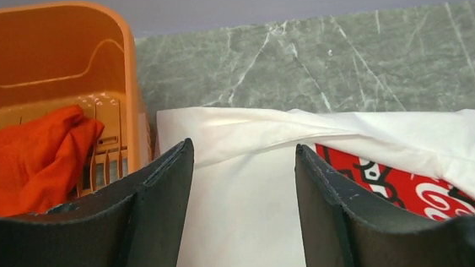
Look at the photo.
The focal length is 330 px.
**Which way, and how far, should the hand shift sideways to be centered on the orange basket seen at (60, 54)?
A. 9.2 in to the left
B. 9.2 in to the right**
A.

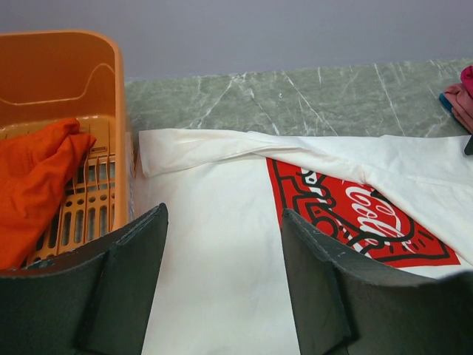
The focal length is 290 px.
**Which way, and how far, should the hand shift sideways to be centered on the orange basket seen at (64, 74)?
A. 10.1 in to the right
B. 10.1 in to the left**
B.

